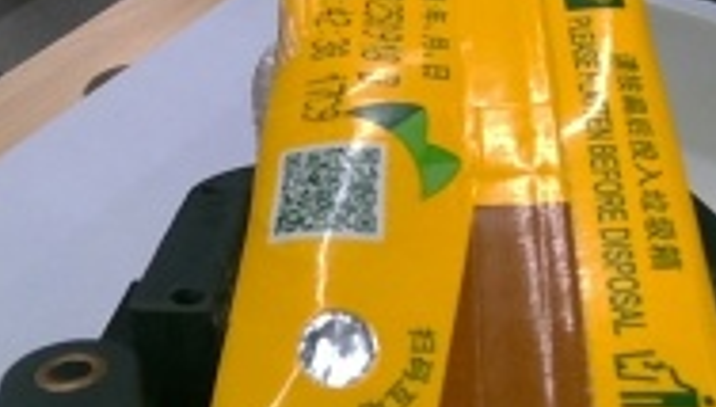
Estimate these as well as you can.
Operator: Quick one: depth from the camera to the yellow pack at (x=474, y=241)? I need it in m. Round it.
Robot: roughly 0.08 m
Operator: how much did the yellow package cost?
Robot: Can't tell, no price is visible.
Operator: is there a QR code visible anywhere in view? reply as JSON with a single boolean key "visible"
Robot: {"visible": true}
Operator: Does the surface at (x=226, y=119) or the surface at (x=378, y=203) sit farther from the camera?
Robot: the surface at (x=226, y=119)
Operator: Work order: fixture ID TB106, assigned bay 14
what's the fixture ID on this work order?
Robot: TB106
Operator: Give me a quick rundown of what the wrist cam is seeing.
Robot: A shiny yellow package with Chinese and English printing fills much of the view, with a square code, a green leaf-like graphic and a round silver spot on it. Black parts sit at the lower left, one with a hole ringed in a brass-like colour. Behind is a pale surface, with a strip of light wood at the upper left.
